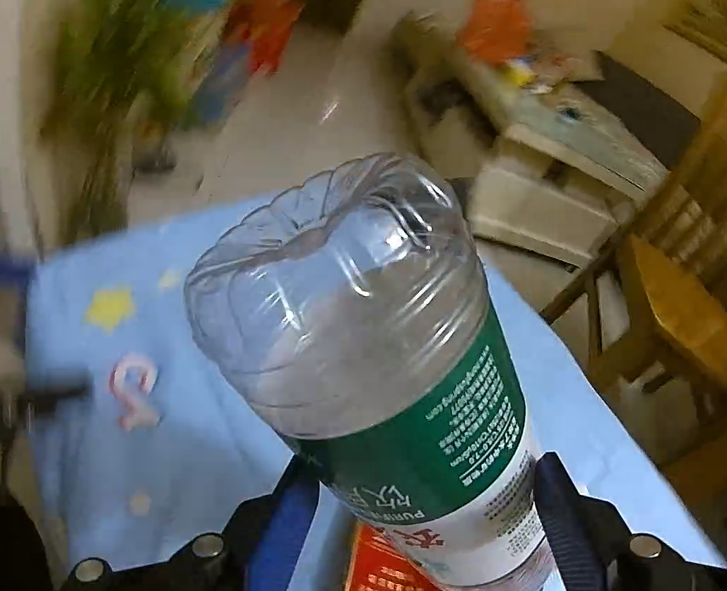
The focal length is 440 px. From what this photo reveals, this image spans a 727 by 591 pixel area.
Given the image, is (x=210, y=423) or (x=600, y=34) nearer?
(x=210, y=423)

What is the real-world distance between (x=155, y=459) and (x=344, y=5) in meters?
3.548

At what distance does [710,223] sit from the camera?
2.840 ft

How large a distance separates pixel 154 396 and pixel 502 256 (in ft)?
4.519

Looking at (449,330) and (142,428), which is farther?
(142,428)

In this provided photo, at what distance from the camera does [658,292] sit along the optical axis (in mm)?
755

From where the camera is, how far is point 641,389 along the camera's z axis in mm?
1189

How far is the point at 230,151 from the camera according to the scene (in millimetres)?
1421

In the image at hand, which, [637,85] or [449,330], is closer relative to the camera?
[449,330]

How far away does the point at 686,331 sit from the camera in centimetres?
68.2

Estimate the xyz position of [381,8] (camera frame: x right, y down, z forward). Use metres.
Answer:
(0.045, -2.101, 2.668)

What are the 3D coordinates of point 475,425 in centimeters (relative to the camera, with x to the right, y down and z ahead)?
(2.2, 2.6, 8.2)

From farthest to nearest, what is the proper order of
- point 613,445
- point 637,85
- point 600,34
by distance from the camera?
point 600,34
point 637,85
point 613,445

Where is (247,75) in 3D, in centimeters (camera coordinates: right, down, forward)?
(-44.0, -80.3, 140.4)

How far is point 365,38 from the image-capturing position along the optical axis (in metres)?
2.831

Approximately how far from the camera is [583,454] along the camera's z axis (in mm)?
337

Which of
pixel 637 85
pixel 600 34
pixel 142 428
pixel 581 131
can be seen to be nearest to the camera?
pixel 142 428

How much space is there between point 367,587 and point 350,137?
1.789 metres

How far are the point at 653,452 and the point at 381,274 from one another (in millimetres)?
1328

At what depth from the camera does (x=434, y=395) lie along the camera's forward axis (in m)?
0.075

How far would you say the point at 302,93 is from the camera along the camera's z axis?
2.021 m

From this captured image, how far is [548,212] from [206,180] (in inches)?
43.88

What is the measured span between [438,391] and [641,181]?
1.687 m
